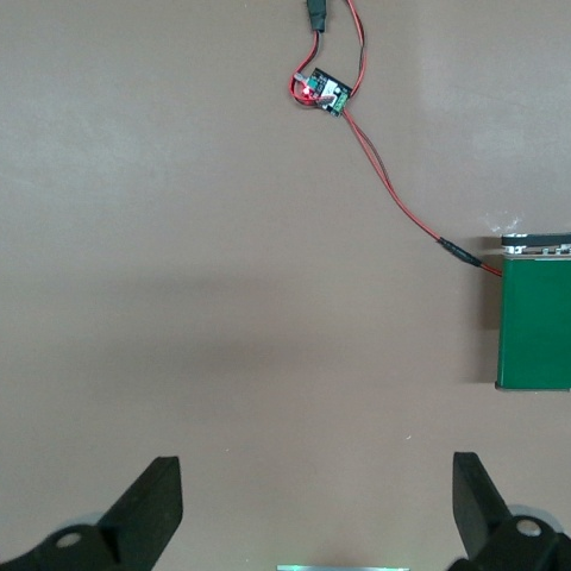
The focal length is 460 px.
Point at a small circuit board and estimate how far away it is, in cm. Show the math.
Pixel: (333, 92)
Edge pixels: (306, 80), (345, 104)
Size in pixels = sqrt((345 - 306)**2 + (104 - 80)**2) = 46 px
Actual size ~ 5.1 cm
Depth = focal length * actual size / size in pixels = 460 * 5.1 / 46 = 51.0 cm
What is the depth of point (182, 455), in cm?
63.8
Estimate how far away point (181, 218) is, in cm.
56.9
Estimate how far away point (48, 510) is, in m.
0.67
